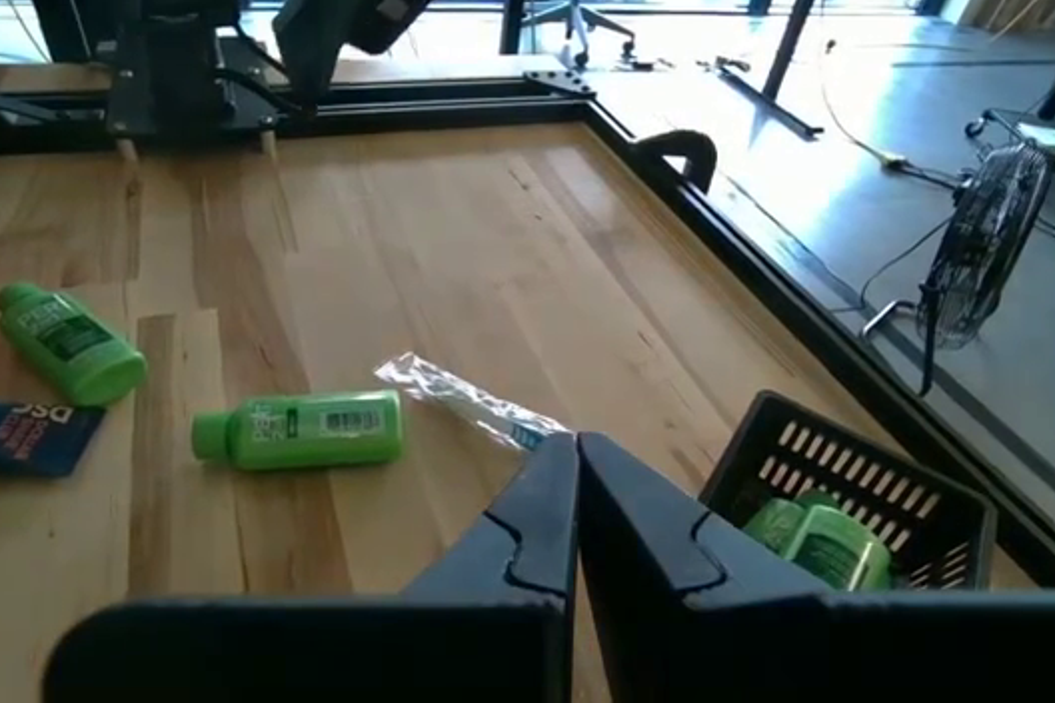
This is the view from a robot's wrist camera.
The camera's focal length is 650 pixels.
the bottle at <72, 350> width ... 3.8 centimetres
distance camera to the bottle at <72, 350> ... 32.5 centimetres
